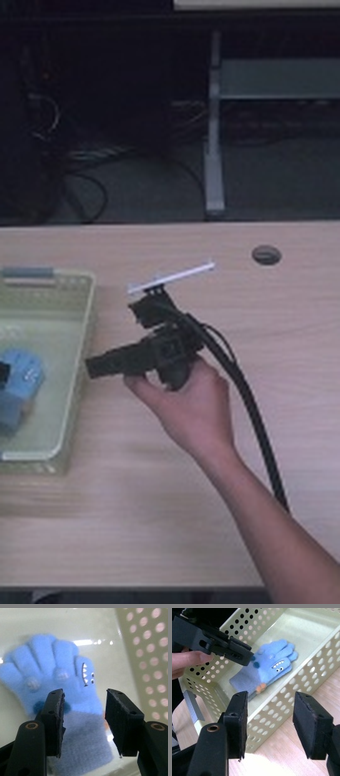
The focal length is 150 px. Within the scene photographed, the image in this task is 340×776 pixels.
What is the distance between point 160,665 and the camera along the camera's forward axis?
16.3 cm

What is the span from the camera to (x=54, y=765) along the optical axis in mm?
120

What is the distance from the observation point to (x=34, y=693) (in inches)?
5.02

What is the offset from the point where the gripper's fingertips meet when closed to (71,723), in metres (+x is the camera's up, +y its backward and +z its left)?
(-0.021, -0.020, 0.013)

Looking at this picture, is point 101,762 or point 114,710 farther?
point 101,762

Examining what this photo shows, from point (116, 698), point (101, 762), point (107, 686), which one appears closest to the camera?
point (116, 698)

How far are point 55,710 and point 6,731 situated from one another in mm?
91

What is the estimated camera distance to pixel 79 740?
5.14 inches

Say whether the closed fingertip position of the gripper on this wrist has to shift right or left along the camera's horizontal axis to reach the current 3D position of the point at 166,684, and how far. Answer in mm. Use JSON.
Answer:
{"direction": "right", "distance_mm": 83}

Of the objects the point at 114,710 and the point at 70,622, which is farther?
the point at 70,622

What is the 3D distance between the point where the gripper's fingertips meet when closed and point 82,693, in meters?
0.033

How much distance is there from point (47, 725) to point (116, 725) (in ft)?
0.128

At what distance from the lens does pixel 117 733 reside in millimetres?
87

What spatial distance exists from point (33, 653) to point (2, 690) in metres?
0.047

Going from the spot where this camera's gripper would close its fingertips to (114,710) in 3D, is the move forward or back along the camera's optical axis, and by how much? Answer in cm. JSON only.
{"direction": "back", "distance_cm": 2.2}

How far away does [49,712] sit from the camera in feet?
0.244

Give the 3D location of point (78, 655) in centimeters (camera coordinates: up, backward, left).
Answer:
(4.3, -17.5, 0.6)

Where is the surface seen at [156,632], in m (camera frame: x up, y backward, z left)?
(0.061, -0.159, -0.073)

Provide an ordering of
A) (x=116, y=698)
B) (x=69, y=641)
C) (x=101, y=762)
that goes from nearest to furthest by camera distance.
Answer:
(x=116, y=698) < (x=101, y=762) < (x=69, y=641)

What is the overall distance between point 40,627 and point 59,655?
0.142 ft

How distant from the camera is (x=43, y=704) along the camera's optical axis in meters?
0.126

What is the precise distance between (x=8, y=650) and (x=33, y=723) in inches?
4.29

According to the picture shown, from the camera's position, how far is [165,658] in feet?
0.515

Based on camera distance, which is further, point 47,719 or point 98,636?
point 98,636

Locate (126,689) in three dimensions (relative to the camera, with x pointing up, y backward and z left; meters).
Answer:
(0.003, -0.196, -0.053)

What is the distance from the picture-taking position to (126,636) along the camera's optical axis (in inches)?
7.62

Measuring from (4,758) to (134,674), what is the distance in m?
0.173
